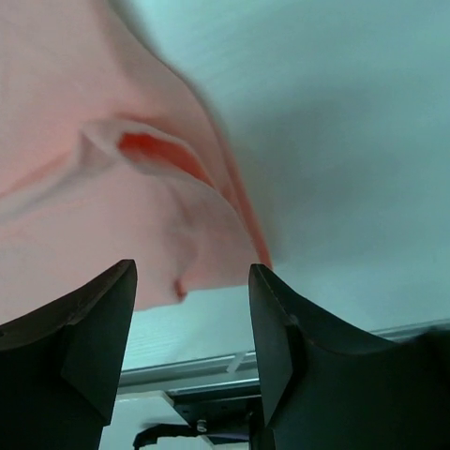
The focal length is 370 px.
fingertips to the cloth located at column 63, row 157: 4.0 inches.
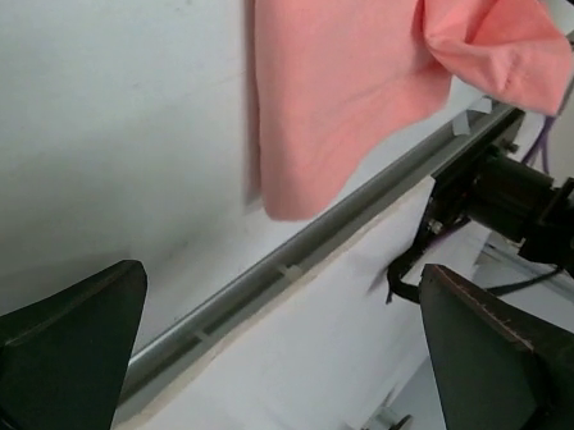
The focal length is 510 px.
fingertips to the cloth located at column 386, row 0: 4.2 inches.
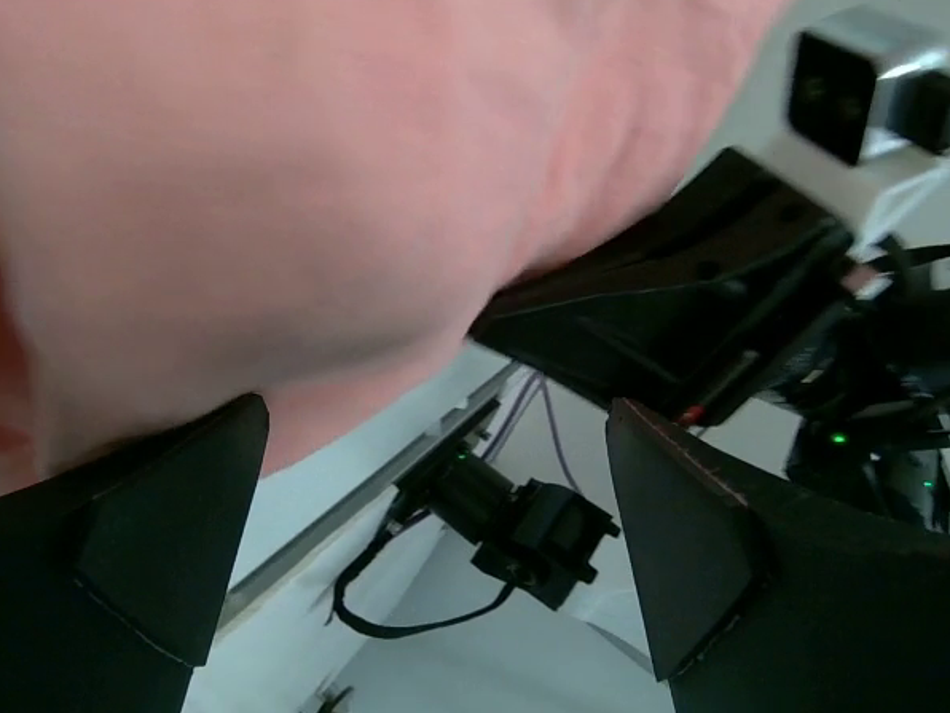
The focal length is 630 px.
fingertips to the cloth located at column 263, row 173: 2.7 inches.
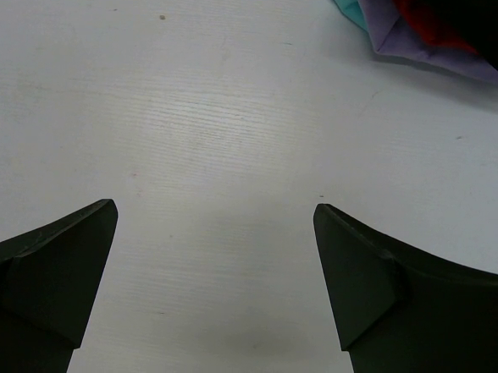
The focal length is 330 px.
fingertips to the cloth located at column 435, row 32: 11.5 inches.
